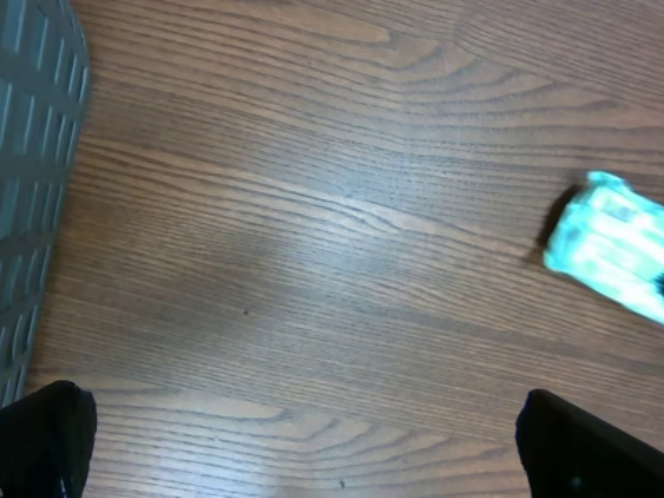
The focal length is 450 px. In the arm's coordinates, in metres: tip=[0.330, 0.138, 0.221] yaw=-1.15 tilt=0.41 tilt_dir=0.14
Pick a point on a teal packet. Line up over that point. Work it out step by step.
Teal packet: pixel (621, 241)
Spot straight below the gripper: (263, 276)
Gap right in the picture ~ 0.262 m
Gap up in the picture ~ 0.028 m
Picture right, in the arm's axes = (cos(yaw), sin(yaw)) = (cos(-1.15), sin(-1.15)) = (0.408, -0.913)
Picture up, in the arm's axes = (-sin(yaw), cos(yaw)) = (0.913, 0.408)
Move = gap right * picture right + gap up * picture up = 0.262 * (0.408, -0.913) + 0.028 * (0.913, 0.408) = (0.132, -0.228) m
Goal = tip + move = (0.330, 0.138) + (0.132, -0.228) = (0.462, -0.090) m
Distance to move = sqrt(0.132**2 + (-0.228)**2) = 0.263 m
Lined up to begin with (within 0.02 m)? 0.263 >= 0.02, so no
